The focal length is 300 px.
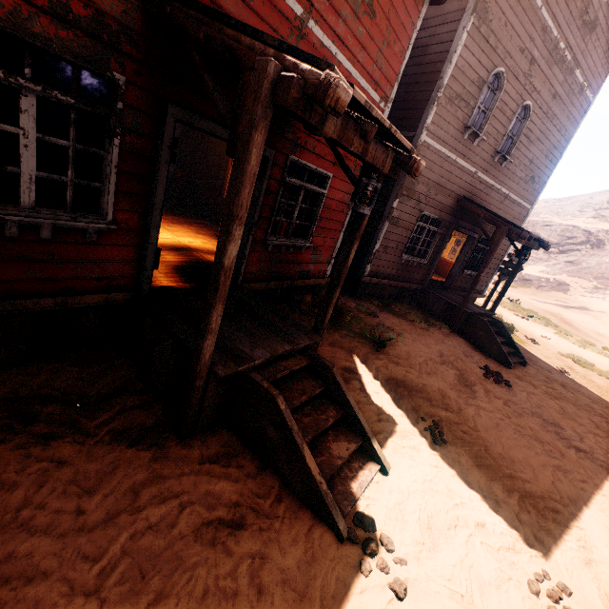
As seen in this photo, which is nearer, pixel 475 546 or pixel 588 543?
pixel 475 546

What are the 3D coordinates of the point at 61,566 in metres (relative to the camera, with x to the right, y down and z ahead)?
(-1.70, 1.84, 2.13)

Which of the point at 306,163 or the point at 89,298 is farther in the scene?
the point at 306,163

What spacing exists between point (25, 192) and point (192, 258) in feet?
10.5

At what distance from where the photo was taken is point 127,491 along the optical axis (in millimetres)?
2727

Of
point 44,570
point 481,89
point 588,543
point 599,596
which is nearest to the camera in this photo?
point 44,570

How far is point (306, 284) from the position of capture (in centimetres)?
727

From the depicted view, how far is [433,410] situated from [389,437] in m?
1.41

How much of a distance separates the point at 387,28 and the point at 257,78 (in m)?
5.12

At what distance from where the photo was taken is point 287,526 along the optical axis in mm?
2857

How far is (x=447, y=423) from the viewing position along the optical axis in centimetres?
523

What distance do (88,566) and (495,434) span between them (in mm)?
6044

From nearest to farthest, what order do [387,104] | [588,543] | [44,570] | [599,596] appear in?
[44,570] → [599,596] → [588,543] → [387,104]

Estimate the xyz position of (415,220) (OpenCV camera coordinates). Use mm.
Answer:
(3413, -2593, 9375)

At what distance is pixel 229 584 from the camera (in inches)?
91.7

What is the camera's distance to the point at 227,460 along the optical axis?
10.8 feet

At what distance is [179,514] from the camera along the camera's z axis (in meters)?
2.68

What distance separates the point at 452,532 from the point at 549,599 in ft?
3.11

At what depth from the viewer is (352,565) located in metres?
2.74

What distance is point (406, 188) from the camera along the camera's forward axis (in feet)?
28.2

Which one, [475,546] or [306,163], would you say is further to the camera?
[306,163]

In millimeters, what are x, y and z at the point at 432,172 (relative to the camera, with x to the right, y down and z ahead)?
(3707, -3818, 8820)

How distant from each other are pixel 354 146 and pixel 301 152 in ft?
8.88
